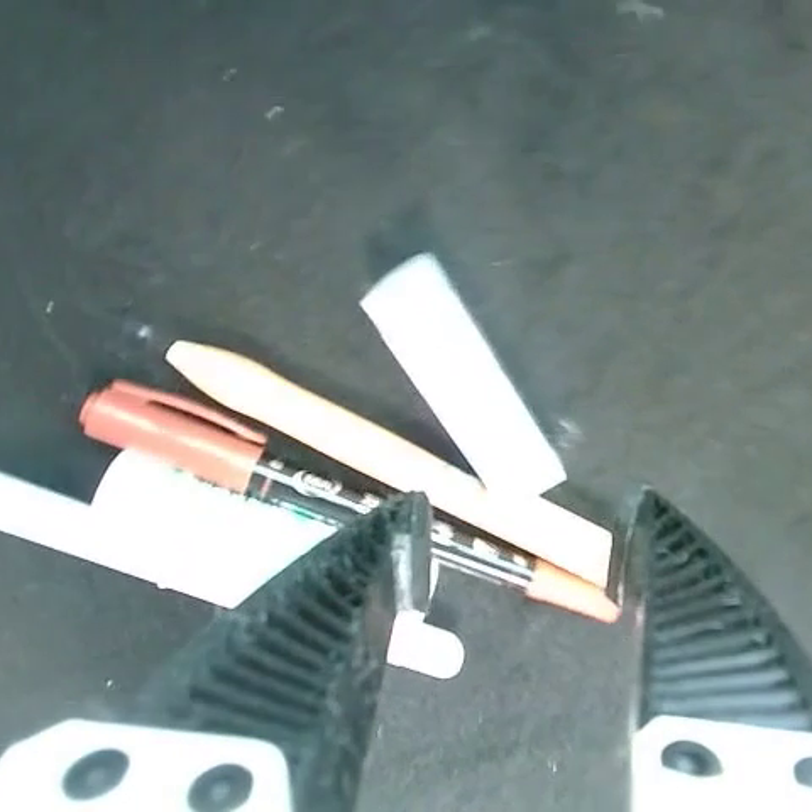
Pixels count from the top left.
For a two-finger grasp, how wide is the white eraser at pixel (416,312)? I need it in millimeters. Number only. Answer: 20
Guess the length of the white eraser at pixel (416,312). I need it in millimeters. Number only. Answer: 67
